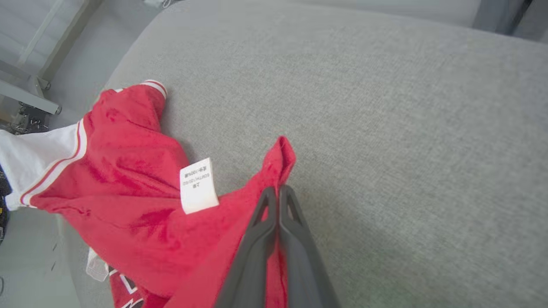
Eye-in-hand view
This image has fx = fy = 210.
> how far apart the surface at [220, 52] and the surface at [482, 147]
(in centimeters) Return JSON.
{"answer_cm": 28.0}
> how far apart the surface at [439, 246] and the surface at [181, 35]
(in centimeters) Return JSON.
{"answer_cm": 41.9}
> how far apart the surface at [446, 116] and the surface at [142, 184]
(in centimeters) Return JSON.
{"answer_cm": 25.0}
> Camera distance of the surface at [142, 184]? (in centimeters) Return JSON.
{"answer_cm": 19.5}
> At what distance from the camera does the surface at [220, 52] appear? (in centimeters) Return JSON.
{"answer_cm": 28.3}
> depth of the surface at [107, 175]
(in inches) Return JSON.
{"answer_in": 8.4}
